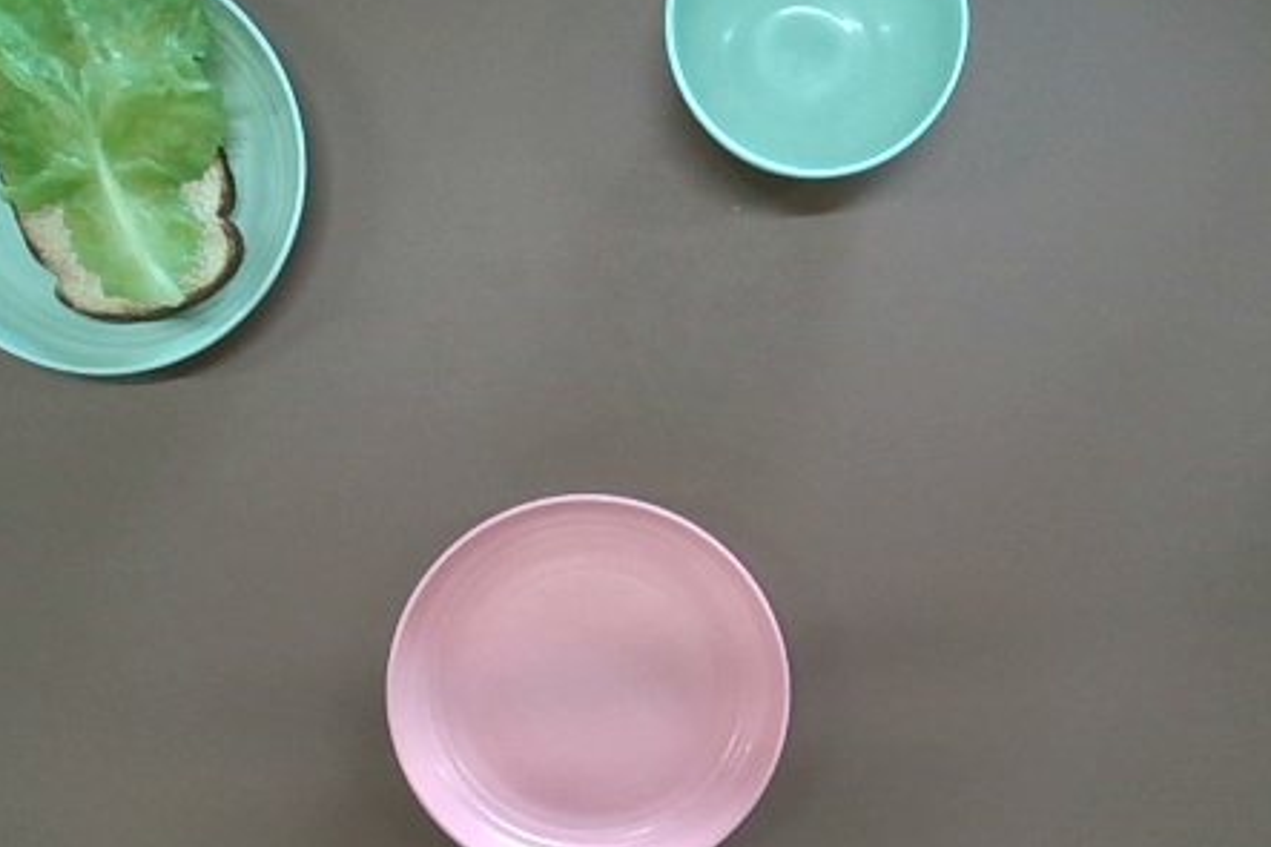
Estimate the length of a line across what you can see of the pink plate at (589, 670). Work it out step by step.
True span ≈ 19.6 cm
Edge pixels: (388, 693), (787, 693)
Apparent span = 787 − 388 = 399 px
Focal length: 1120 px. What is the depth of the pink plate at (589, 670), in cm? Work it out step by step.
Distance = focal length × true span / apparent span = 1120 × 19.6 / 399 = 55.0 cm
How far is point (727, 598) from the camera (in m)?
0.551
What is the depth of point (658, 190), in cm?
54.6
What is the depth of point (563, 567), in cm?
56.0
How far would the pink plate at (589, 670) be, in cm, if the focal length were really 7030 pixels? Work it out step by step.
Distance = focal length × true span / apparent span = 7030 × 19.6 / 399 = 345.3 cm
